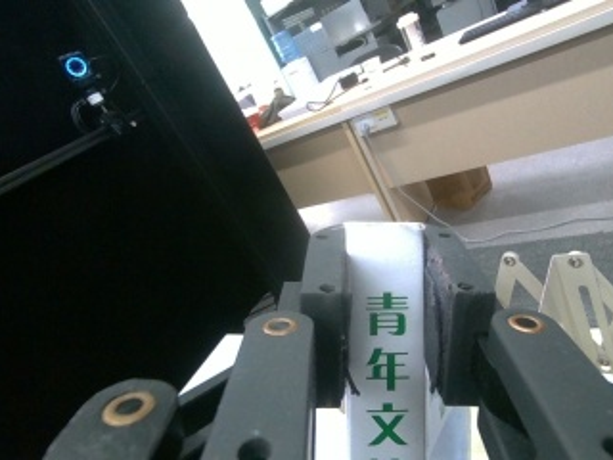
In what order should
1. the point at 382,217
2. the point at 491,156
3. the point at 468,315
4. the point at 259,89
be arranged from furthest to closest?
1. the point at 259,89
2. the point at 382,217
3. the point at 491,156
4. the point at 468,315

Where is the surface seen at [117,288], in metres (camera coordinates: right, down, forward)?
(-0.619, 0.193, 1.431)

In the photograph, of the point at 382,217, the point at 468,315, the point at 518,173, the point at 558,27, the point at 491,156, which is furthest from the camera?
the point at 382,217

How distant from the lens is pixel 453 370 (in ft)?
0.256

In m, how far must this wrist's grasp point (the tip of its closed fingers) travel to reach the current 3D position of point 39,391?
1.414

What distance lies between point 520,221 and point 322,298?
182.4 cm

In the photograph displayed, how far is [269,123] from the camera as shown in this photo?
2.031 meters

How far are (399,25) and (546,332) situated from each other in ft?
5.794

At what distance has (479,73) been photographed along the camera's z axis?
1315mm

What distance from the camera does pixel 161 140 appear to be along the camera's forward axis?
1591 millimetres

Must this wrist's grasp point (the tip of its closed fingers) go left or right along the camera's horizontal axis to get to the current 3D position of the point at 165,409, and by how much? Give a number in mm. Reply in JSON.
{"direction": "left", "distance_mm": 37}

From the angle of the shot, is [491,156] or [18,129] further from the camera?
[491,156]

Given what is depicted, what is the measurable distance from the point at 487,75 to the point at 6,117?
143.9cm

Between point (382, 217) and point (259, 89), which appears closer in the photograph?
point (382, 217)

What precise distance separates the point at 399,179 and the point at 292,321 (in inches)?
67.42

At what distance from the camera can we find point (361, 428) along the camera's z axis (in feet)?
0.302

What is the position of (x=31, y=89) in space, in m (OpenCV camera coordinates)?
(-0.800, -0.412, 1.287)

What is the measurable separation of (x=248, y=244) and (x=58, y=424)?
848 millimetres

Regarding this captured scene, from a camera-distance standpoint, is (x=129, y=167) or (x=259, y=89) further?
(x=259, y=89)

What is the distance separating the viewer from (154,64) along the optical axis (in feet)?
4.813

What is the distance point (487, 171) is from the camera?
2.001 metres

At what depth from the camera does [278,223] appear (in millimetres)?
1704

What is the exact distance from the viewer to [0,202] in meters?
1.182

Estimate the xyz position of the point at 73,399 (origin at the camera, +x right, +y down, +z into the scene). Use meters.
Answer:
(-0.685, 0.503, 1.289)

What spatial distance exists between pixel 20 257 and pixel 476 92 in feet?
4.806

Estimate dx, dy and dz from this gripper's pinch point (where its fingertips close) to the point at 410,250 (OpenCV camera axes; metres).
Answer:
(0.005, -0.002, -0.019)

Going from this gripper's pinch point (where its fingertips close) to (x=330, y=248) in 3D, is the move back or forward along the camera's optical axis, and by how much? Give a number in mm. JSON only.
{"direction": "back", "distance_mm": 19}
